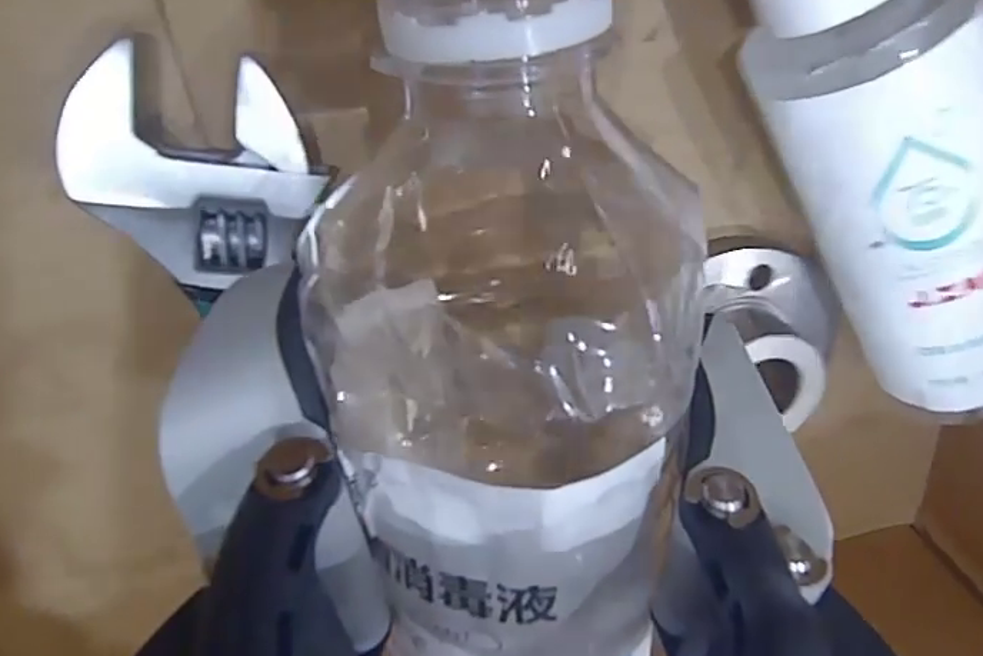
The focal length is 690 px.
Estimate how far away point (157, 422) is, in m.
0.152
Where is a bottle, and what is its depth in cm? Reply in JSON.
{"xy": [502, 315], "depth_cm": 8.9}
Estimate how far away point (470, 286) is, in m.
0.088
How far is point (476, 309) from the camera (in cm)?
8.9
